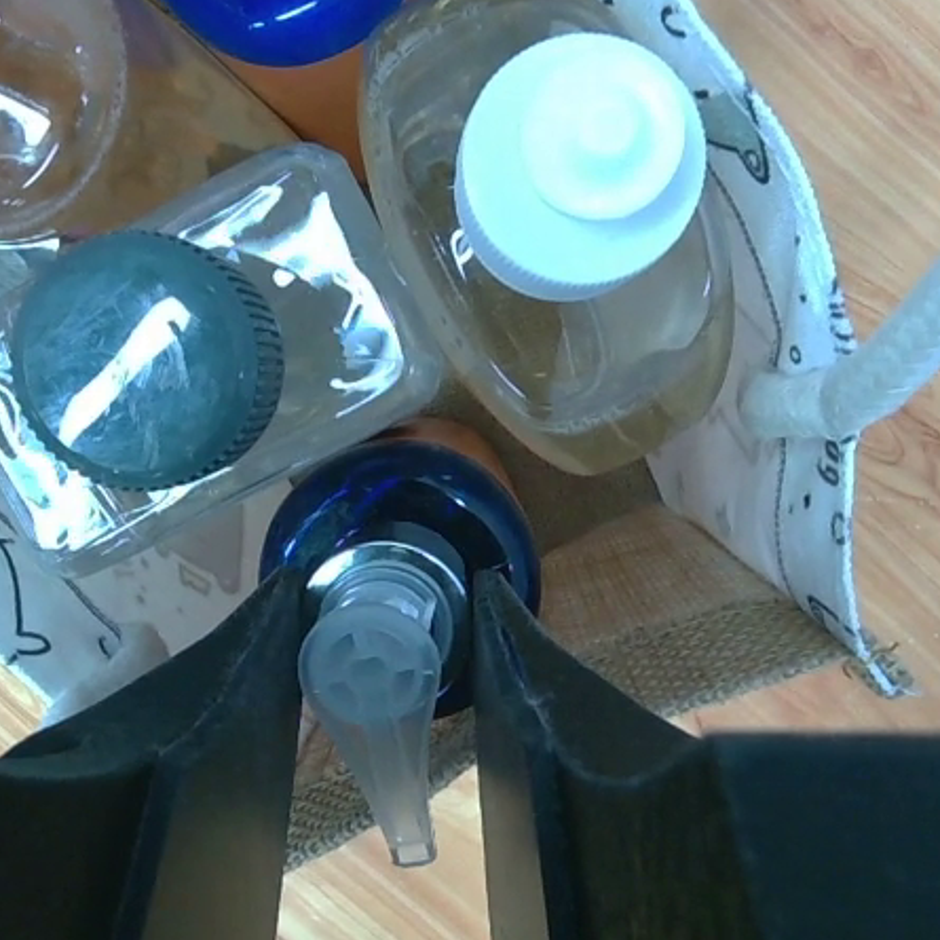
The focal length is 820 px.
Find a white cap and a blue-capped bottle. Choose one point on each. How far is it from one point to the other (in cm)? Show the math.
White cap: pixel (584, 155), depth ≈ 8.9 cm
Blue-capped bottle: pixel (212, 349), depth ≈ 10.8 cm
Gap in the image plane ≈ 4.9 cm
Depth gap = 10.8 − 8.9 = 1.9 cm
Distance = √(gap in the image plane² + depth gap²) = √(4.9² + 1.9²) = 5.3 cm
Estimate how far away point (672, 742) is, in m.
0.075
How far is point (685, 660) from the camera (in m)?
0.146
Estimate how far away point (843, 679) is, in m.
0.287
